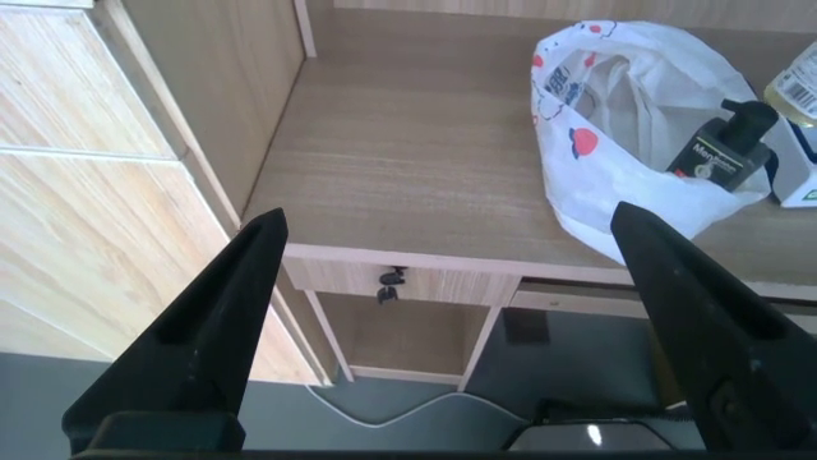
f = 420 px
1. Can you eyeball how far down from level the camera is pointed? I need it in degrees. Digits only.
56
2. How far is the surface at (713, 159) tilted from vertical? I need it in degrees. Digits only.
6
